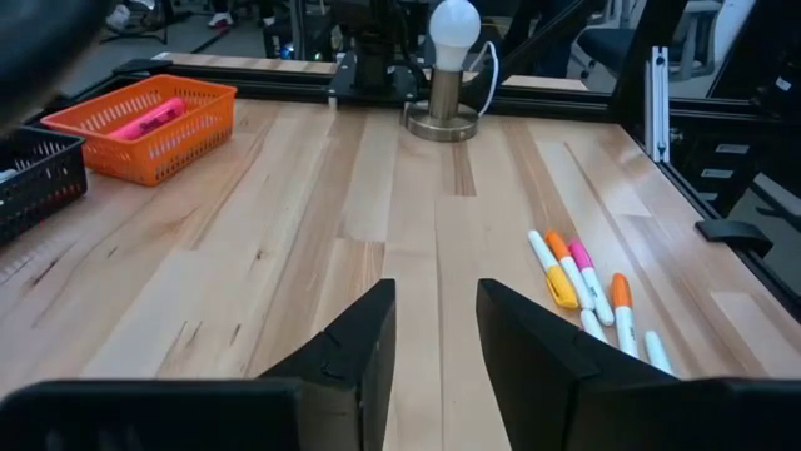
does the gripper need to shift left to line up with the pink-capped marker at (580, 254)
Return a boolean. false
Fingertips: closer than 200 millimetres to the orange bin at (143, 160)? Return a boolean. false
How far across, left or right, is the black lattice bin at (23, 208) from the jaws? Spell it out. left by three hundred eighteen millimetres
